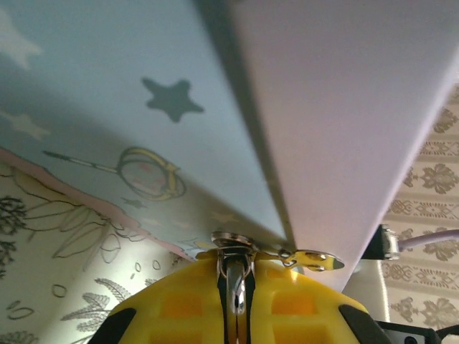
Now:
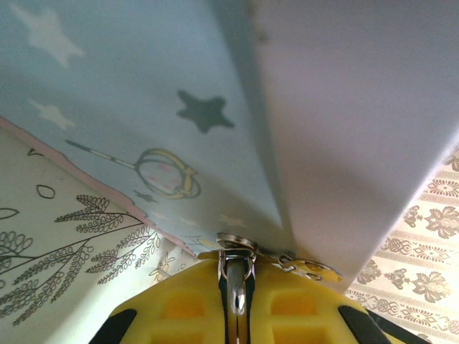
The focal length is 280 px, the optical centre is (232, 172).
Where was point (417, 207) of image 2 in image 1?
[410, 299]
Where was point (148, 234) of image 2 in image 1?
hidden
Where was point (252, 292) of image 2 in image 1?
on the gripper
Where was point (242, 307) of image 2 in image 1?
moved
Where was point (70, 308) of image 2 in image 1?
out of view
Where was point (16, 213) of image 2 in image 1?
[31, 313]
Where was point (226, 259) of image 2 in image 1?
on the gripper
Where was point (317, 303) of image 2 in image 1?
on the gripper
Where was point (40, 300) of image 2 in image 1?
out of view
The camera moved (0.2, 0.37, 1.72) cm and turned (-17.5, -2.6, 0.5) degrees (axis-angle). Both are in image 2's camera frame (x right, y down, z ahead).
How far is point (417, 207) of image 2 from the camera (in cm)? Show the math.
In image 1: (410, 299)
Lens distortion: small
With the camera's turn undone = (410, 299) rotated by (17.5, 2.6, -0.5) degrees = (413, 207)
Shift in x = 413 - 417 = -4 px, too small to triangulate
Depth by eye ≈ 58.8 cm
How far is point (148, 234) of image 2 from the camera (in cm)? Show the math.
In image 1: hidden, so can't triangulate
Depth by eye ≈ 11.4 cm
